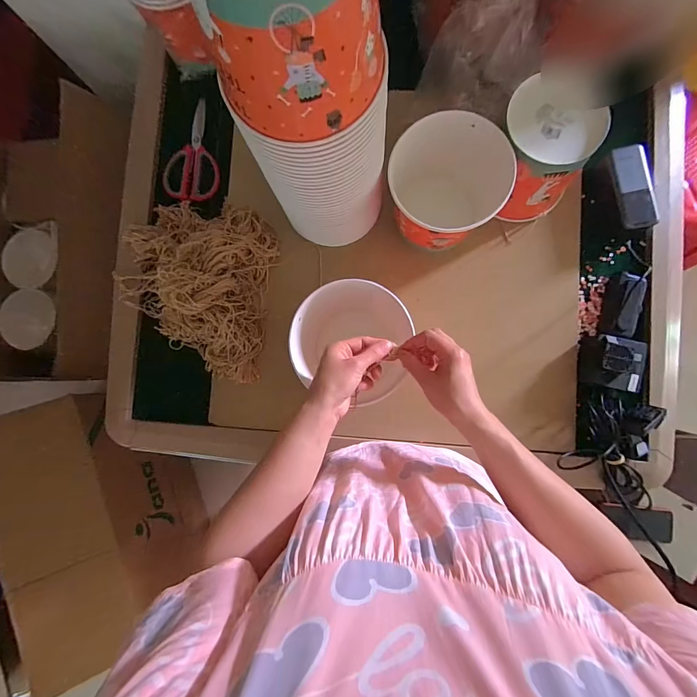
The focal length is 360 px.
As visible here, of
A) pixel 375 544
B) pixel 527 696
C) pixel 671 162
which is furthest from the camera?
pixel 671 162

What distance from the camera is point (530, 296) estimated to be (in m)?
0.60

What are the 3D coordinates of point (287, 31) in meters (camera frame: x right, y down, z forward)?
(-0.041, -0.213, 0.242)

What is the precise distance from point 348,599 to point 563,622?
139 millimetres

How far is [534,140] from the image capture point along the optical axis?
47.7 centimetres

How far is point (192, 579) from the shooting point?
1.074ft

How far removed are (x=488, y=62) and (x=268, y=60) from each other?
1.504ft

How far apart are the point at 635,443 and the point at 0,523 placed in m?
1.35

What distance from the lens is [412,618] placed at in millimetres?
234

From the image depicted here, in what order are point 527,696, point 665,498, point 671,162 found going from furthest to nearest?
point 665,498
point 671,162
point 527,696

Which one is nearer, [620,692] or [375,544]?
[620,692]

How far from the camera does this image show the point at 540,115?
476 millimetres

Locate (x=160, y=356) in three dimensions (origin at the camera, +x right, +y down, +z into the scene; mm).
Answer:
(-347, 14, 664)

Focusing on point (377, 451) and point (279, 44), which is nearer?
point (279, 44)

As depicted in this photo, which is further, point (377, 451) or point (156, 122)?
point (156, 122)

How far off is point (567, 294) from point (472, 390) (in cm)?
32.0

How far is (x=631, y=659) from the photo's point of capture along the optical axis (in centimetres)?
22.0

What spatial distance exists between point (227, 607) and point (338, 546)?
0.316ft

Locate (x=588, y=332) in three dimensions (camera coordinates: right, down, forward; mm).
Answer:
(389, -26, 585)

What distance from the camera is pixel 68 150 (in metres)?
0.91

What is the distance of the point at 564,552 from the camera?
344 mm

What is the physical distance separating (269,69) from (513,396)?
545mm

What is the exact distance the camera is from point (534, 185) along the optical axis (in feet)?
1.68
